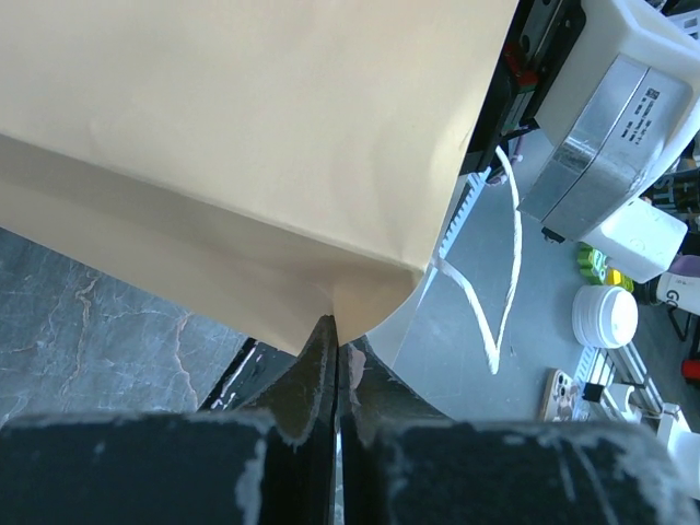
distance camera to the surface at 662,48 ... 12 cm
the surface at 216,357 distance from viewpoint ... 34 cm
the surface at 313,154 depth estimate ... 11 cm
